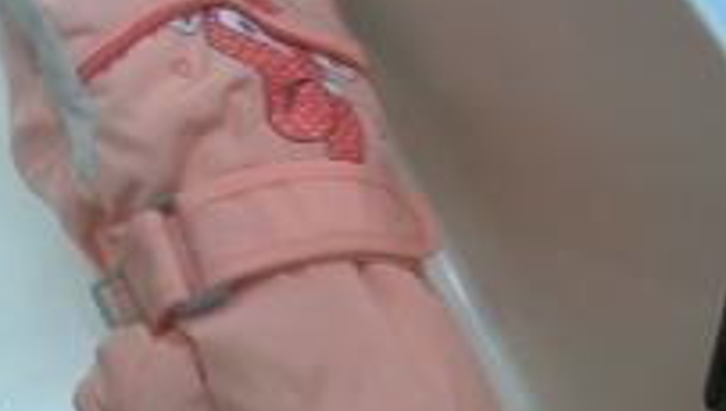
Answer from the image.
Guess how far the point at <8, 319> is from the lens. Answer: 233 mm
From where the camera stands, is the point at <452, 151> or the point at <180, 359> closer? Answer: The point at <180, 359>
How far away from the viewer does the point at <101, 151> sit? Answer: 155 mm
Can you tell me which is farther away, the point at <388, 187> or the point at <423, 33>? Answer: The point at <423, 33>
Estimate how far from the lens the point at <270, 294> is. Answer: 144 mm
In three-dimensional space, how far apart are the point at <388, 187> and the point at <8, 319>? Answer: 136 mm
